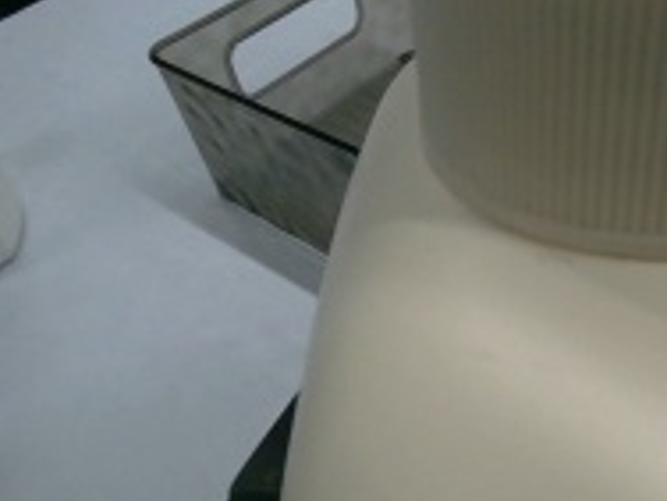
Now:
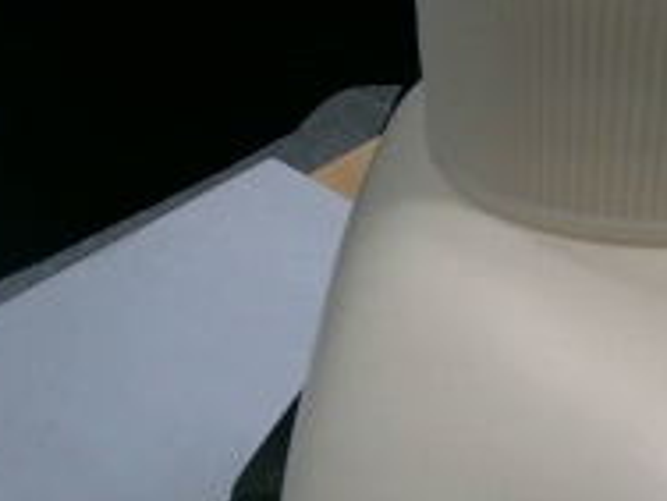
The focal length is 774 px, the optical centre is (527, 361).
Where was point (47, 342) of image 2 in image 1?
[46, 41]
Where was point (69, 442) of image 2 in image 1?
[72, 84]
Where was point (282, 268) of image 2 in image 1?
out of view
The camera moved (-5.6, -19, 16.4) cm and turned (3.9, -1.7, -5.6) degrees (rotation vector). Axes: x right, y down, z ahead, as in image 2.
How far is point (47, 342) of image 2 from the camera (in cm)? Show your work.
Match in image 1: (46, 41)
Lens distortion: small
With the camera's turn undone = (46, 41) rotated by (-3.9, 1.7, 5.6) degrees = (119, 64)
Parallax in y = 64 − 342 = -278 px
Pixels from centre = 64 − 361 = -297 px
Depth = (focal length × move down − pixels from centre × move ahead) / parallax = (774 × (-19) − (-297) × 16.4) / (-278) = (-14706 − (-4870.8)) / (-278) = -9835.2 / (-278) = 35.4 cm
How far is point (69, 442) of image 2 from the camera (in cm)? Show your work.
Match in image 1: (72, 84)
Lens distortion: small
With the camera's turn undone = (72, 84) rotated by (-3.9, 1.7, 5.6) degrees = (138, 106)
Parallax in y = 106 − 442 = -336 px
Pixels from centre = 106 − 361 = -255 px
Depth = (focal length × move down − pixels from centre × move ahead) / parallax = (774 × (-19) − (-255) × 16.4) / (-336) = (-14706 − (-4182)) / (-336) = -10524 / (-336) = 31.3 cm
